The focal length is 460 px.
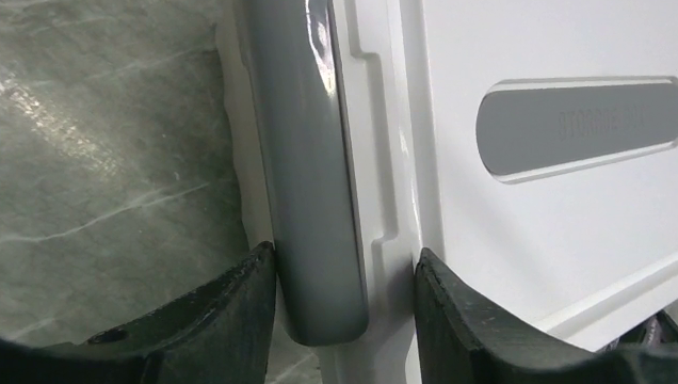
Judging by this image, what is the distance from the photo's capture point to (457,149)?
150mm

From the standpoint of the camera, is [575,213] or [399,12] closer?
[399,12]

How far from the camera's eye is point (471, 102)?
15.3 cm

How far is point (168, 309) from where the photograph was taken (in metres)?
0.093

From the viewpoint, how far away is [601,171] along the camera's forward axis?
0.197m

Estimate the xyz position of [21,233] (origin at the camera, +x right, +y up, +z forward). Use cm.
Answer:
(-14.7, -1.9, 22.0)

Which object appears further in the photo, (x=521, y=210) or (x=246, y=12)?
(x=521, y=210)

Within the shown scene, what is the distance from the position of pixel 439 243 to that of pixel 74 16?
20.6cm

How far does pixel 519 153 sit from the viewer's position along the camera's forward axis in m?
0.165

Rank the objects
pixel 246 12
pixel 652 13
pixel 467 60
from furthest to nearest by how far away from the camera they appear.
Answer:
pixel 652 13 > pixel 467 60 > pixel 246 12

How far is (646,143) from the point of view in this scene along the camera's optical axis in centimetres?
21.9

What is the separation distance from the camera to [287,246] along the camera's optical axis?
13.0cm

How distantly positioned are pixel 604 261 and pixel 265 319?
6.28 inches

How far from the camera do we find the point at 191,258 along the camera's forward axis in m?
0.259

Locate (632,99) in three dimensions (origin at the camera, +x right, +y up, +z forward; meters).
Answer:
(0.140, 0.044, 0.211)

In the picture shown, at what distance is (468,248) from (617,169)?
10.4 centimetres

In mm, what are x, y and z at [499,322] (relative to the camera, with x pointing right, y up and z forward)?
(30, -24, 83)

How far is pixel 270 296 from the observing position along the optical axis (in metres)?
0.129

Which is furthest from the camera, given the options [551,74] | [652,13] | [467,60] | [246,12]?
[652,13]

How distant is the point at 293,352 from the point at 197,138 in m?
0.145

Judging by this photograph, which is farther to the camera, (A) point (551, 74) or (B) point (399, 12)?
(A) point (551, 74)

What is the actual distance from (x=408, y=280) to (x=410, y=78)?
6.2 centimetres

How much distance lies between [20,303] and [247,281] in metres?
0.172
